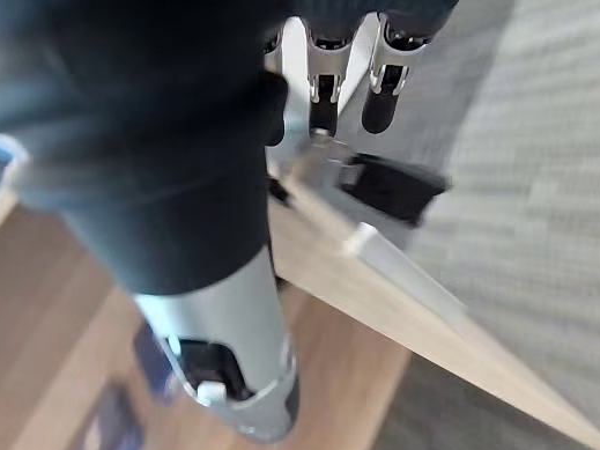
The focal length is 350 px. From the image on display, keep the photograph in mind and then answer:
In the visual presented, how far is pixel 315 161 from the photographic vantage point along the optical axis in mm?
187

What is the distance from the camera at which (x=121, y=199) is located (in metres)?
0.05

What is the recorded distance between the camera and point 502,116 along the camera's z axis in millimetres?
1053

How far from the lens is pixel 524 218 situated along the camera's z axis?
86.5 cm

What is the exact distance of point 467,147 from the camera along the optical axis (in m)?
1.08

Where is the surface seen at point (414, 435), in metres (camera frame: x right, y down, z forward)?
(0.243, 0.450, 0.774)

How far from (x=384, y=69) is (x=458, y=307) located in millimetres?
106

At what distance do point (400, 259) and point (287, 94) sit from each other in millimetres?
74

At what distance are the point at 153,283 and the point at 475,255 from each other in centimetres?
95.2

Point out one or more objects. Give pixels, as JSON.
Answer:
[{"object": "small black handle", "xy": [390, 185]}]

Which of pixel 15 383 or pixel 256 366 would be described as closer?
pixel 256 366

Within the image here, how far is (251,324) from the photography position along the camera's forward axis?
77 millimetres

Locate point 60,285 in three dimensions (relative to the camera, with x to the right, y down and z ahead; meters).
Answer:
(-0.359, 0.090, 0.509)

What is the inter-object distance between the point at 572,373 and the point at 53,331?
88.5 centimetres

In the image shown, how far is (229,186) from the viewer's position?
2.26 inches

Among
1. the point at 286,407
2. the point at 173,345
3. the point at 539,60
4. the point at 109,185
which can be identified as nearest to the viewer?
the point at 109,185

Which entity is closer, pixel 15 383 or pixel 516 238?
pixel 15 383

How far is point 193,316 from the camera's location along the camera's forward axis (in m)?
0.07
